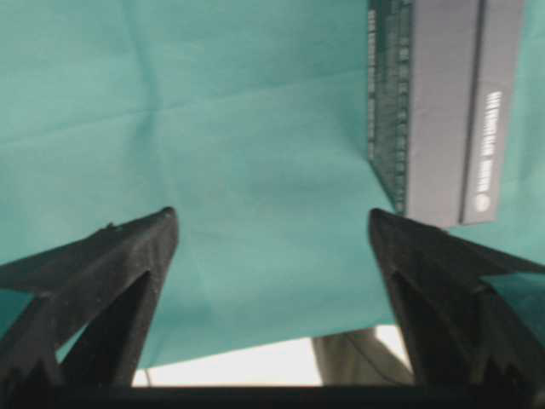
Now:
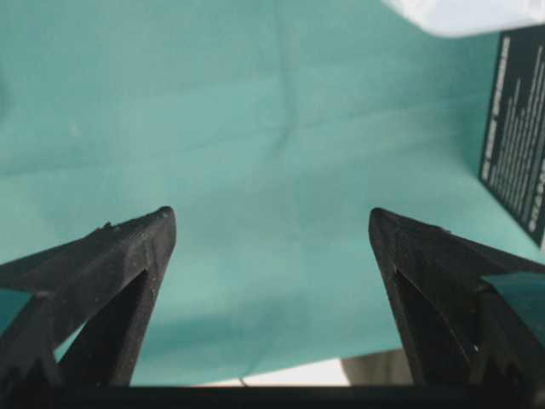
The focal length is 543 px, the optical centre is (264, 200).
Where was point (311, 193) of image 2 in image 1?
[189, 178]
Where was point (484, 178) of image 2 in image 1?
[371, 159]
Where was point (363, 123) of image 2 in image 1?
[233, 104]
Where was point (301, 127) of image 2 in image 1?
[167, 108]
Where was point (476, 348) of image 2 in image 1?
on the gripper
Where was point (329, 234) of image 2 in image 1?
[215, 220]
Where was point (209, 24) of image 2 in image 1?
[53, 2]
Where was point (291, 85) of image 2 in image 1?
[150, 64]
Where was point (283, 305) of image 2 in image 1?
[178, 294]
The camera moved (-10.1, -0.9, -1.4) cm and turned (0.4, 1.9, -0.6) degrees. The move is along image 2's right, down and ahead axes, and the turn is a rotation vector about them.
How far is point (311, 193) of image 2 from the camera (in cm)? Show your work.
Match in image 1: (189, 178)
Lens distortion: small
With the camera's turn undone = (189, 178) rotated by (-0.4, -1.9, 0.6) degrees = (171, 181)
Disparity in x = 171 - 311 = -140 px
Pixels from centre = 171 - 264 = -93 px
Depth = (focal length * move right - pixels from centre * move ahead) / disparity = (543 * (-10.1) - (-93) * (-1.4)) / (-140) = (-5484.3 - 130.2) / (-140) = -5614.5 / (-140) = 40.1 cm
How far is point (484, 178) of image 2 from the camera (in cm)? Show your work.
Match in image 1: (371, 159)
Lens distortion: small
With the camera's turn undone = (371, 159) rotated by (-0.4, -1.9, 0.6) degrees = (353, 164)
Disparity in x = 353 - 484 = -131 px
Pixels from centre = 353 - 264 = 89 px
Depth = (focal length * move right - pixels from centre * move ahead) / disparity = (543 * (-10.1) - 89 * (-1.4)) / (-131) = (-5484.3 - (-124.6)) / (-131) = -5359.7 / (-131) = 40.9 cm
